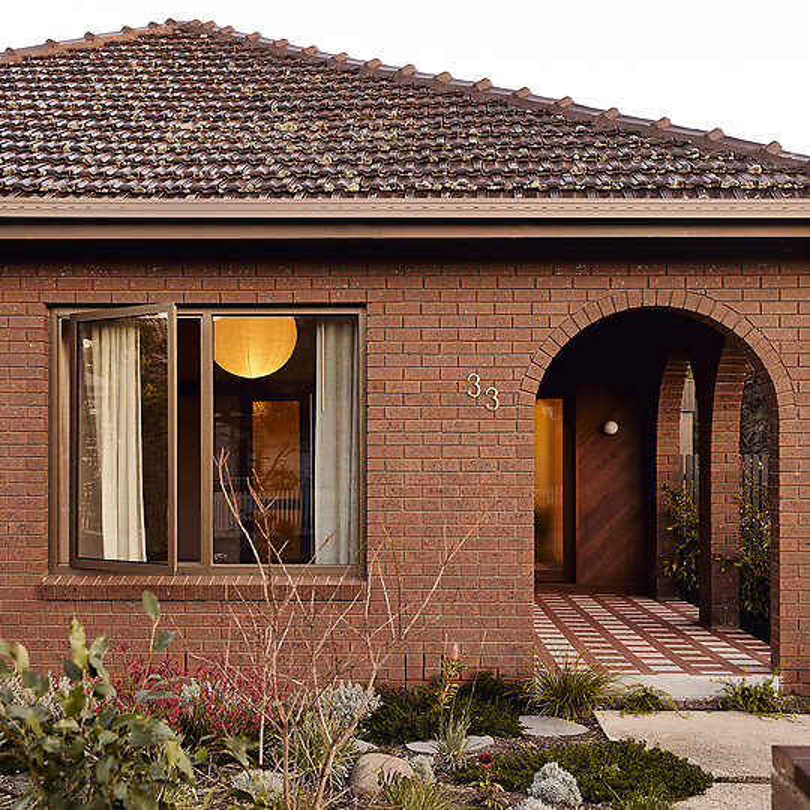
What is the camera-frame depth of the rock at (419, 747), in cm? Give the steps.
Edges: (406, 748), (438, 748)
Real size across the line of sight ≈ 18.3 cm
Apparent size = 438 − 406 = 32 px
Focal length ≈ 890 px
Depth = focal length × real size ÷ apparent size = 890 × 18.3 ÷ 32 = 509.0 cm
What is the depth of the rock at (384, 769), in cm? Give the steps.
Edges: (351, 789), (408, 762)
Real size across the line of sight ≈ 31.7 cm
Apparent size = √((408 − 351)² + (789 − 762)²) = 63 px
Depth = focal length × real size ÷ apparent size = 890 × 31.7 ÷ 63 = 447.8 cm
